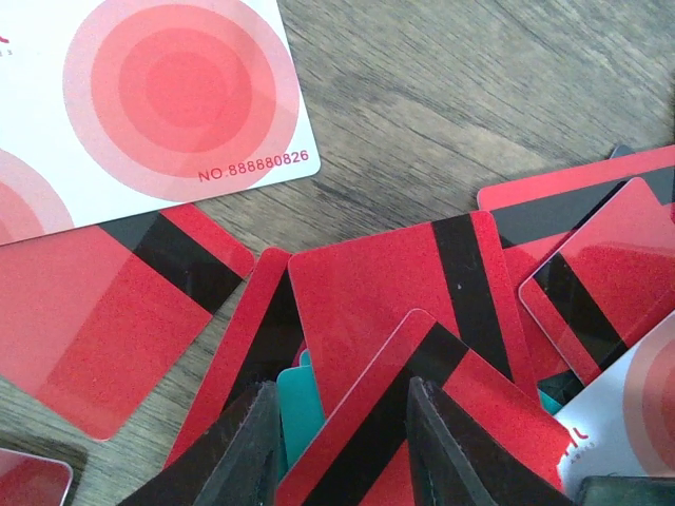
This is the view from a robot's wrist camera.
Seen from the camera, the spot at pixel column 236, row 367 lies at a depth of 9.7 cm.
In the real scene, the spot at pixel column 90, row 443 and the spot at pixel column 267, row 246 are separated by 5.9 cm, point to point.
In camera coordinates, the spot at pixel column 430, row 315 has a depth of 10.2 cm.
